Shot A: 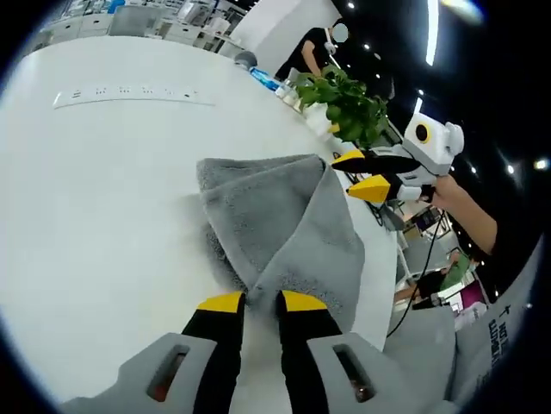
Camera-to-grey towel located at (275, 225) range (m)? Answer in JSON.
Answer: {"result_m": 0.173}
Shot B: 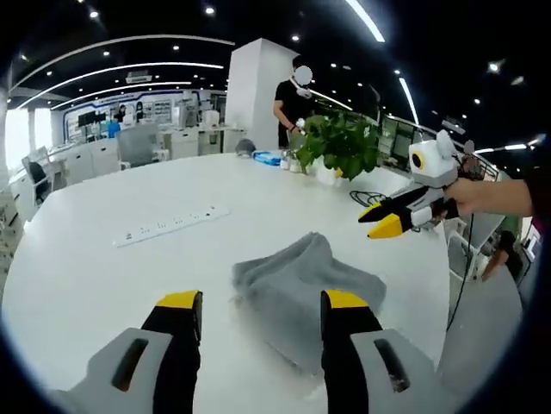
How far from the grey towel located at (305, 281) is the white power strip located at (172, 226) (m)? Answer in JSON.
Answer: {"result_m": 0.304}
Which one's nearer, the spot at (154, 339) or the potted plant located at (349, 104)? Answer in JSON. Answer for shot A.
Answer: {"result": "spot at (154, 339)"}
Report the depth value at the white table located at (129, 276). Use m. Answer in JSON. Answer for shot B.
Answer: {"result_m": 0.228}
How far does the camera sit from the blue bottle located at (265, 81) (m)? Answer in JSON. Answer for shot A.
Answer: {"result_m": 0.651}
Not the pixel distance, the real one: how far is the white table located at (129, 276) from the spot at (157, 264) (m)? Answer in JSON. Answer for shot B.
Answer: {"result_m": 0.059}
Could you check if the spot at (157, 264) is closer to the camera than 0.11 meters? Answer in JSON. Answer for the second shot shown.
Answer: {"result": false}
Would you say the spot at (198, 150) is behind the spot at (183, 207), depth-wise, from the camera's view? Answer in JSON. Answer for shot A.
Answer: {"result": true}
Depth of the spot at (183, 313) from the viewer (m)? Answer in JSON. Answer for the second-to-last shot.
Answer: {"result_m": 0.105}
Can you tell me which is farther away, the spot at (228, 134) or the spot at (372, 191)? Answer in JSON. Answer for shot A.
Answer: {"result": "spot at (228, 134)"}
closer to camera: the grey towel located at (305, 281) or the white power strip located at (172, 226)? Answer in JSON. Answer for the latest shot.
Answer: {"result": "grey towel"}
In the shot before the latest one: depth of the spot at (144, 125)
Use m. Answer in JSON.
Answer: {"result_m": 0.167}
